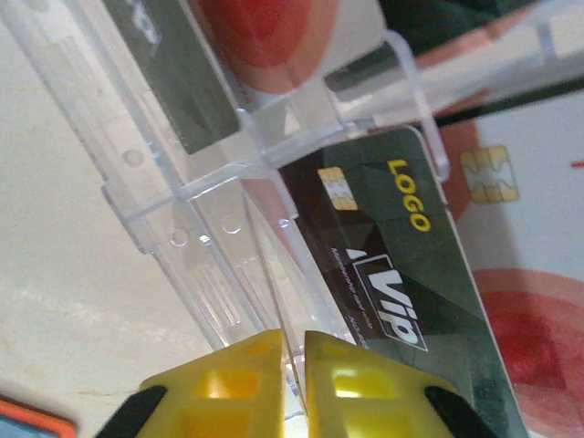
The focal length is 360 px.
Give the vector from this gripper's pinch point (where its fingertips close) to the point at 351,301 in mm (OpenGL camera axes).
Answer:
(17, 9, -13)

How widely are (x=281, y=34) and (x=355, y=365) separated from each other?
0.227 ft

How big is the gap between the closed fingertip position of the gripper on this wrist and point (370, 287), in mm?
25

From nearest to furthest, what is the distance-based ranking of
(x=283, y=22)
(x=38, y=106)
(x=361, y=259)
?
(x=283, y=22) < (x=361, y=259) < (x=38, y=106)

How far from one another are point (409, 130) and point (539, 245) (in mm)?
33

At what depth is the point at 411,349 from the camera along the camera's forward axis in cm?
9.5

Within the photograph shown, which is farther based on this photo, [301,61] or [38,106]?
[38,106]

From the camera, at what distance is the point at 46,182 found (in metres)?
0.138

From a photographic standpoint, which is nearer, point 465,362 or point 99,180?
point 465,362

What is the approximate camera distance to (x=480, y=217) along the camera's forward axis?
0.070 m

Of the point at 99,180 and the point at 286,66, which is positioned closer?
the point at 286,66

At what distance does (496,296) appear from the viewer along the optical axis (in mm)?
77

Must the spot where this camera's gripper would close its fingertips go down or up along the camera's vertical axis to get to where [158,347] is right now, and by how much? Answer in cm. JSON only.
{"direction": "down", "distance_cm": 2.5}

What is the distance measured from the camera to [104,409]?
16.5 cm

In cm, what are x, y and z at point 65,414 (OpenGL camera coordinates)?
(-10.3, -9.0, -16.3)

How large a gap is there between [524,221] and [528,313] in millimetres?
22

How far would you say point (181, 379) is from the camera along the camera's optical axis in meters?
0.067

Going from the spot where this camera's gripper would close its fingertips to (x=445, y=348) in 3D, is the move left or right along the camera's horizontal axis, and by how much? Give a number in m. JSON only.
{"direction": "right", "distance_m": 0.035}

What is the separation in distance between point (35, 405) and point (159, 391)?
0.143 meters

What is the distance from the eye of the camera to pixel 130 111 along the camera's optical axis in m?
0.137

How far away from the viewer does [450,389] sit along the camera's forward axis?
0.064 meters

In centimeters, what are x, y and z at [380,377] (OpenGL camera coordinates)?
(1.8, -3.1, -7.1)

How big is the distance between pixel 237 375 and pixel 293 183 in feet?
0.162

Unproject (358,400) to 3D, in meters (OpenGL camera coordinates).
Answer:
(0.012, -0.031, -0.061)

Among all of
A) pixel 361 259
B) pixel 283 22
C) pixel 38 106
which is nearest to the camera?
pixel 283 22

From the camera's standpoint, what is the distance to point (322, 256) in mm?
106

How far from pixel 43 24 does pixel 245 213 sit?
0.099m
